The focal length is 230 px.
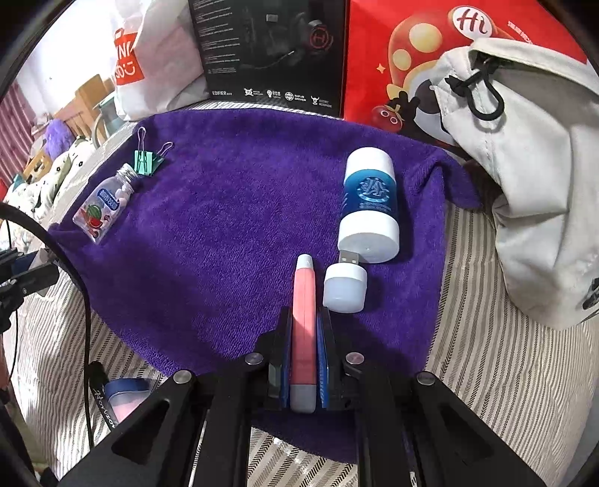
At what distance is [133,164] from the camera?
0.666 ft

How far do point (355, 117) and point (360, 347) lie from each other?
0.219m

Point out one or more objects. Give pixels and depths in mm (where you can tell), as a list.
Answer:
- blue-and-white bottle (371, 202): 122 mm
- small white USB light (344, 289): 115 mm
- black case (103, 405)
- towel (225, 225): 161 mm
- pink tube (304, 300): 119 mm

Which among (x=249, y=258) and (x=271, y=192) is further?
(x=271, y=192)

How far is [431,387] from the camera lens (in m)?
0.060

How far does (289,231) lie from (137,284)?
0.124 metres

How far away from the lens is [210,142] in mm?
208

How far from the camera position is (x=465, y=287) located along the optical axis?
136 millimetres

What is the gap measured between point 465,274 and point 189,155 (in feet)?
0.912

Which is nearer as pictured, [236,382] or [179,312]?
[236,382]

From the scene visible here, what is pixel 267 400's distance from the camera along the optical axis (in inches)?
2.55

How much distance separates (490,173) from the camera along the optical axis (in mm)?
94

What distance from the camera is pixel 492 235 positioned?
0.507 feet

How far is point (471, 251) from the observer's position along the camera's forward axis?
0.490ft

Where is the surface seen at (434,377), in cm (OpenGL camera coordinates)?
(4.7, -4.4, -6.5)

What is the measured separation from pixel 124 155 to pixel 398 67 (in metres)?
0.303

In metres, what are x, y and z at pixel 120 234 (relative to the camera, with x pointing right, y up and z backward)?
(-0.172, 0.019, -0.165)

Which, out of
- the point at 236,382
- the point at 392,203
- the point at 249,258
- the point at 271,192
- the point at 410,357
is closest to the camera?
the point at 236,382
